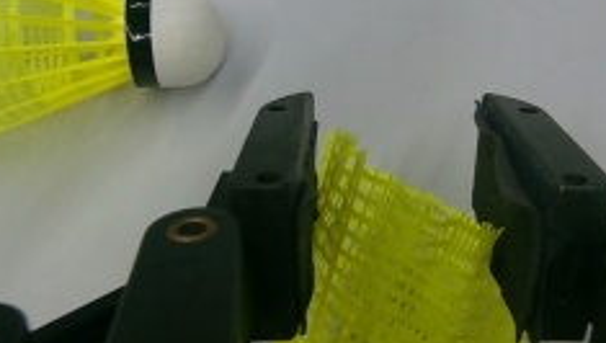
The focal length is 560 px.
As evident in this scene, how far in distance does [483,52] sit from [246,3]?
0.072 meters

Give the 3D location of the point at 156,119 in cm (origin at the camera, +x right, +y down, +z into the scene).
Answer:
(-4.1, -1.5, 16.5)

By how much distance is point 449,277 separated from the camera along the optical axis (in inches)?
3.60

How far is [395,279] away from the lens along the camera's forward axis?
94 millimetres

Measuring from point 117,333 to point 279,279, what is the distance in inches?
1.09

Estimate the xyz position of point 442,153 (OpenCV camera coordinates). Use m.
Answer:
(0.036, -0.005, 0.141)

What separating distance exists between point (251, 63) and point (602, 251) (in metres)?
0.114

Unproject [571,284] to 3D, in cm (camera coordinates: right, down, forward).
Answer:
(3.8, 1.6, 7.7)

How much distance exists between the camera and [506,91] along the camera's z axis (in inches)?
5.60

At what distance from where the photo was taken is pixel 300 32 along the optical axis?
16.3cm

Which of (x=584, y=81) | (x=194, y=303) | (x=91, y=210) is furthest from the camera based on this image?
(x=91, y=210)

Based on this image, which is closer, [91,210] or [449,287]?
[449,287]

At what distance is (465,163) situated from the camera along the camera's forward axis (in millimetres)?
139

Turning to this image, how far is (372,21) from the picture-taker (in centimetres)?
15.9

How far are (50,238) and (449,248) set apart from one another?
4.55 inches

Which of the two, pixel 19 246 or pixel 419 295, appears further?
pixel 19 246

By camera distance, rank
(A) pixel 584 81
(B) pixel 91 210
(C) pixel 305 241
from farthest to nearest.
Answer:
(B) pixel 91 210
(A) pixel 584 81
(C) pixel 305 241

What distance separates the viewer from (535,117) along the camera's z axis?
0.095m

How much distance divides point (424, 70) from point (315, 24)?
0.035m

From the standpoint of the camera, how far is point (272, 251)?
0.266 feet

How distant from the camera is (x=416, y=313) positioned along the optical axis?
0.094 m

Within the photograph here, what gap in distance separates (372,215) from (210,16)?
83 millimetres

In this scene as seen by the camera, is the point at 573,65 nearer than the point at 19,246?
Yes
